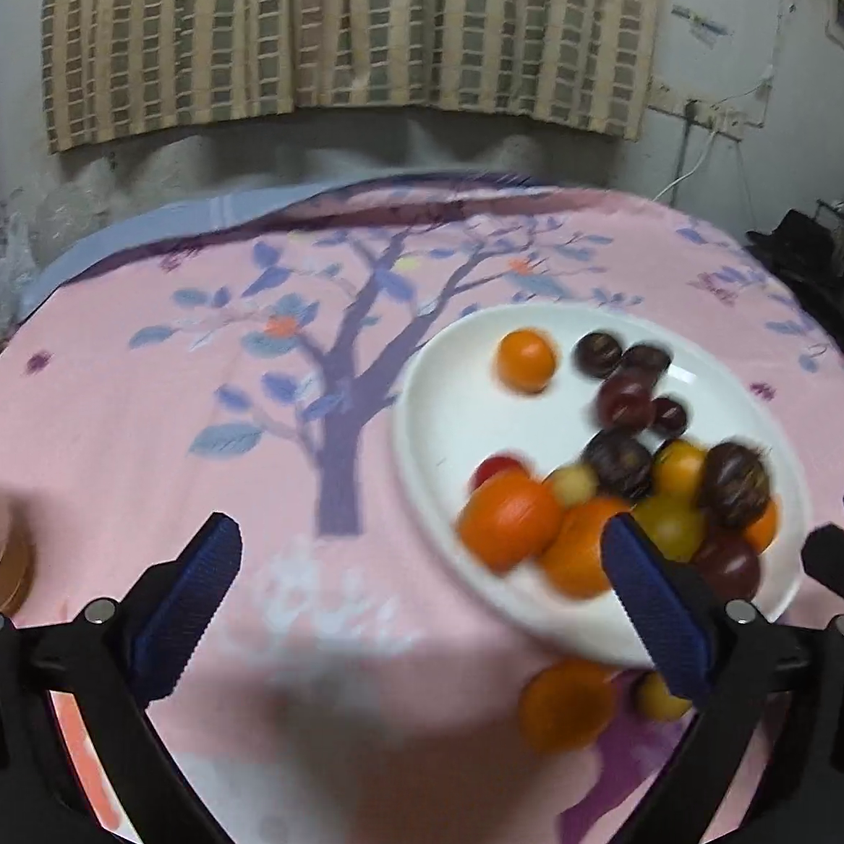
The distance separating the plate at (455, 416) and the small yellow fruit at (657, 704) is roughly 0.182 metres.
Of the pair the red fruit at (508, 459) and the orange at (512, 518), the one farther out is the red fruit.
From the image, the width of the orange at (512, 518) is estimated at 0.037 metres.
